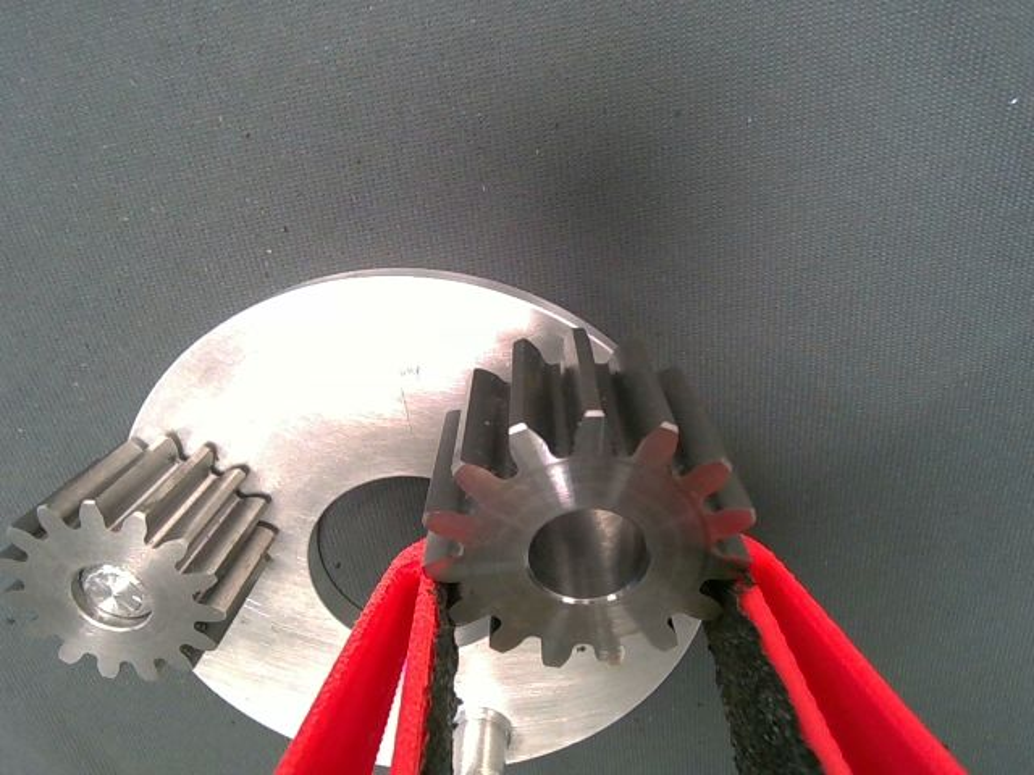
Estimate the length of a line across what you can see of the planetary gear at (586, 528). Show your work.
Physical size ~ 4.7 cm
Edges: (554, 666), (629, 345)
Size in pixels = sqrt((629 - 554)**2 + (666 - 345)**2) = 330 px
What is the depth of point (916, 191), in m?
0.117
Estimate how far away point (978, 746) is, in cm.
17.4
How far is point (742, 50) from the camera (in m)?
0.109
